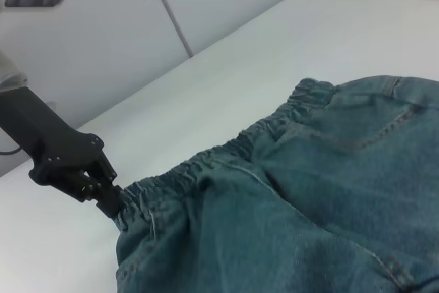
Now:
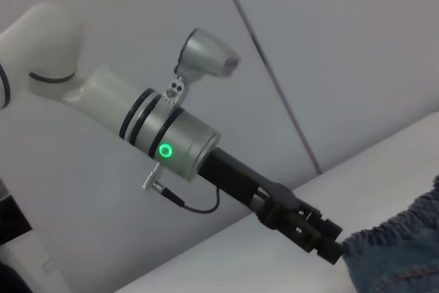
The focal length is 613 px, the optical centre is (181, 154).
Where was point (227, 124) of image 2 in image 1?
[96, 8]
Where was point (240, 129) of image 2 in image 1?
[110, 13]
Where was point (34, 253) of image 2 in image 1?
out of view
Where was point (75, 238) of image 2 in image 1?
out of view
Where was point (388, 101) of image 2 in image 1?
out of view
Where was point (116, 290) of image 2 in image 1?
out of view
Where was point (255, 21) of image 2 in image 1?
out of view
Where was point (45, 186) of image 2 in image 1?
out of view
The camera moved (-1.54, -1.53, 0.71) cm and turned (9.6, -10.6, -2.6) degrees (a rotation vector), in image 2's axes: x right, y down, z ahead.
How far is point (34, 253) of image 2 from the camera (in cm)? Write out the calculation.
In image 1: out of view, so can't triangulate
Depth by eye ≈ 160.2 cm
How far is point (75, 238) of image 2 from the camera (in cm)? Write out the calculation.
In image 1: out of view, so can't triangulate
Depth by eye ≈ 86.5 cm
